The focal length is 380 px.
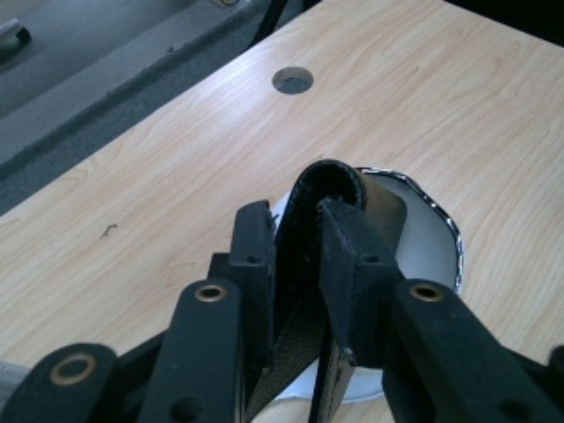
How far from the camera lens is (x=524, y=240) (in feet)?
1.13

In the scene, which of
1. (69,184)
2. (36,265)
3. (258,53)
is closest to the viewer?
(36,265)

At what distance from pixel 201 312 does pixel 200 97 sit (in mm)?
427

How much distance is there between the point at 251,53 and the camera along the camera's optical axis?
0.49 metres

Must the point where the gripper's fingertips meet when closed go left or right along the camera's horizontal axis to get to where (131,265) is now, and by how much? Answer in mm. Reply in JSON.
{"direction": "left", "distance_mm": 142}

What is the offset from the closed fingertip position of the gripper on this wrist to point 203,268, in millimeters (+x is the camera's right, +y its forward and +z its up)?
(-73, 226, -44)

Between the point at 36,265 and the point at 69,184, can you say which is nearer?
the point at 36,265

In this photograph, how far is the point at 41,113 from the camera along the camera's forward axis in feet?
4.08

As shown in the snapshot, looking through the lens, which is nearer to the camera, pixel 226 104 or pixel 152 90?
pixel 226 104

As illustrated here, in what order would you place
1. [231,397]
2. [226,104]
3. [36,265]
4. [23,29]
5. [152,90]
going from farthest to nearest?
[23,29], [152,90], [226,104], [36,265], [231,397]

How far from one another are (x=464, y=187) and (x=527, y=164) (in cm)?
7.0

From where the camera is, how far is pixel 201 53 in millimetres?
1404

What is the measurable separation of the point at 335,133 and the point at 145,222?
0.22 m

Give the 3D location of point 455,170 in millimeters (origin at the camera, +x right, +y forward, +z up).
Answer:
(169, 385, 40)

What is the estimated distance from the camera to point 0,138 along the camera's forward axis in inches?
47.05

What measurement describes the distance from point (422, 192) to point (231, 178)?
0.638ft

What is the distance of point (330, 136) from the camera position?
16.28 inches

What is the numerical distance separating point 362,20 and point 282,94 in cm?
17.2

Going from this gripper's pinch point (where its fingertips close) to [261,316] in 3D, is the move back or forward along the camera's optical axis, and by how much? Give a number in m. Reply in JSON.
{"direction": "back", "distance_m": 0.036}

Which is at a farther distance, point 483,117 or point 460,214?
point 483,117

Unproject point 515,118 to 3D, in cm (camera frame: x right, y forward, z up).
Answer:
(24.4, 41.6, 9.7)

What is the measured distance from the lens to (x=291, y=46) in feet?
1.62

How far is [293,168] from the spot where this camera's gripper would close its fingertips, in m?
0.28

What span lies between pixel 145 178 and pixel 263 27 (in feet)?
3.53

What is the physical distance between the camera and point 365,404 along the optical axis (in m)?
0.28

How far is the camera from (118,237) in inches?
14.18

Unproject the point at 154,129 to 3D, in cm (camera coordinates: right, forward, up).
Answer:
(-14.7, 43.1, 9.4)
